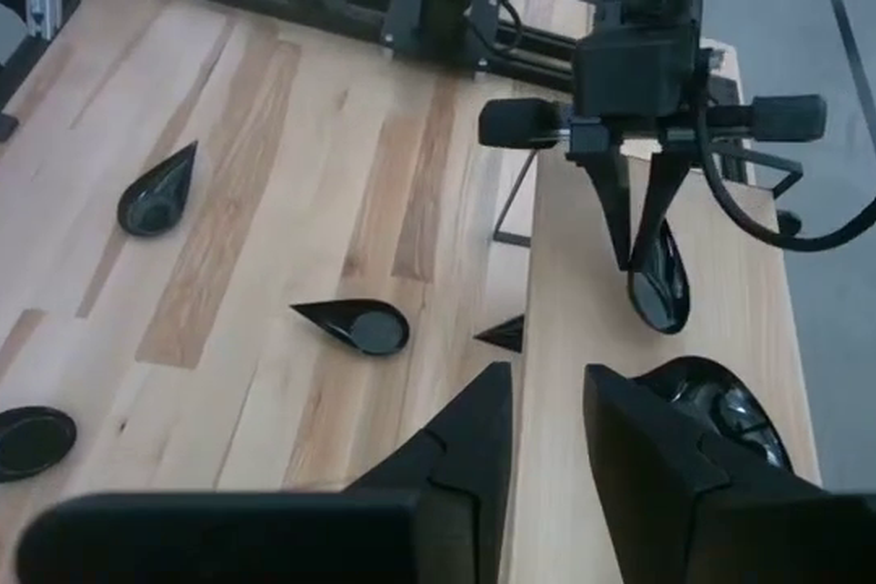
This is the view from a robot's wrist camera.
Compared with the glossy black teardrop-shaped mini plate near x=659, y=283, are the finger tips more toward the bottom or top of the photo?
Bottom.
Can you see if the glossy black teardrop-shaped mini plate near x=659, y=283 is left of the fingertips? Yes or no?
No.
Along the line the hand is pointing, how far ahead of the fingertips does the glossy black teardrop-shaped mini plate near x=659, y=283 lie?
About 220 mm.
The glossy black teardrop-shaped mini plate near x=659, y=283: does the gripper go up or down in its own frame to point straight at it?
Down.
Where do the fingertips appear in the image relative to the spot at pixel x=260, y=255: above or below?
Below.
